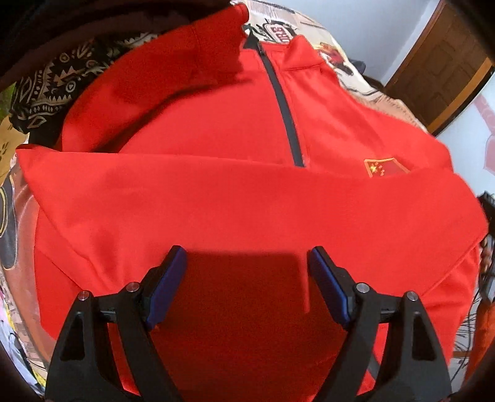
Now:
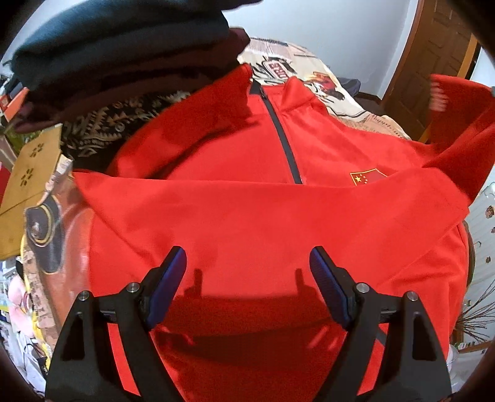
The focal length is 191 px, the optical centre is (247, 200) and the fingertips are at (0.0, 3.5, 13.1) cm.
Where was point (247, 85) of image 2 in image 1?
[240, 37]
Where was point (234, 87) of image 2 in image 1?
[222, 34]
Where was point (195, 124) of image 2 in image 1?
[163, 77]
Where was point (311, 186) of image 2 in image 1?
[316, 172]
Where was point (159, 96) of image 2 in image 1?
[116, 42]
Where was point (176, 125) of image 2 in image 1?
[136, 77]
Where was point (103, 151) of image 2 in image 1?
[54, 118]
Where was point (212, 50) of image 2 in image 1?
out of view
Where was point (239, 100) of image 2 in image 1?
[227, 50]
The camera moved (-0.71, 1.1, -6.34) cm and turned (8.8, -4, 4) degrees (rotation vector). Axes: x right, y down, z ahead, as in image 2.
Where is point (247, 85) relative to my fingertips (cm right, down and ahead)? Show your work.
Same point in image 1: (240, 37)
Lens distortion: too large to triangulate
Depth ~ 21.4 cm
Right of the camera ~ 0.0 cm
Down from the camera ~ -14.8 cm
Offset = (right, down, depth) - fingertips = (0.0, -14.8, 21.4) - (0.0, 3.5, 13.1) = (0.0, -18.3, 8.3) cm
Between the fingers? no
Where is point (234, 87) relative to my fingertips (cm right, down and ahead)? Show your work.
Same point in image 1: (222, 34)
Lens distortion: too large to triangulate
Depth ~ 20.1 cm
Right of the camera ~ -1.5 cm
Down from the camera ~ -13.5 cm
Offset = (right, down, depth) - fingertips = (-1.5, -13.5, 20.1) - (0.0, 3.5, 13.1) = (-1.5, -17.0, 7.0) cm
Between the fingers? no
